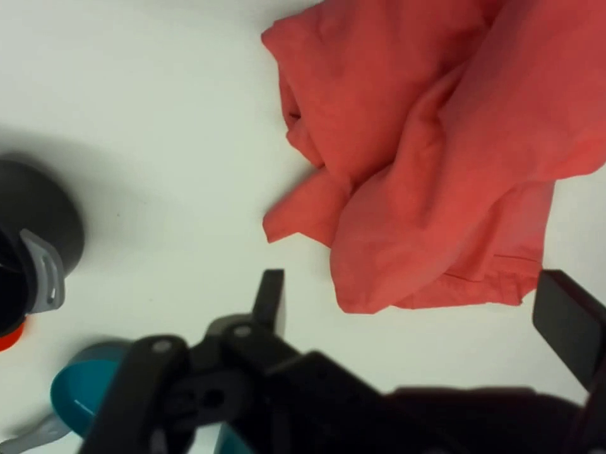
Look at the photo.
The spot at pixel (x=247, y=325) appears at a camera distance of 0.118 m.
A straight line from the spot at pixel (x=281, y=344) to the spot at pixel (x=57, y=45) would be 0.322 m long.
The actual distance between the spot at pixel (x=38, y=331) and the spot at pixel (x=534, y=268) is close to 0.459 m.
